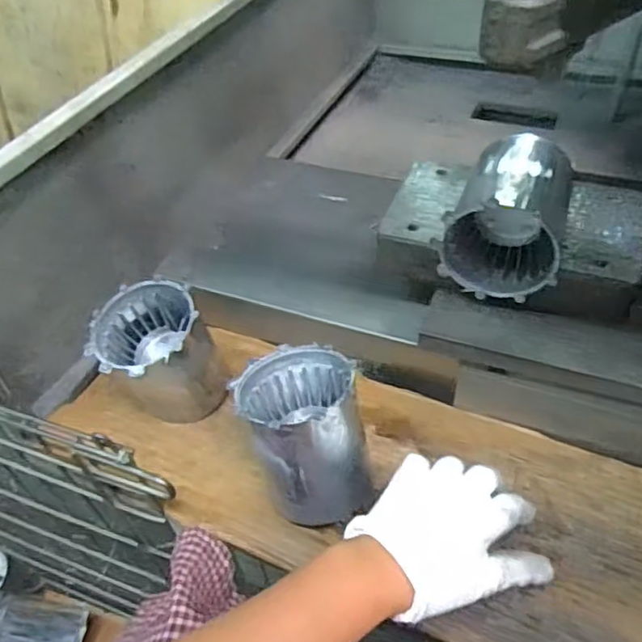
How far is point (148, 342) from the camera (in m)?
0.524
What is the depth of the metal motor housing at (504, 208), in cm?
52.4
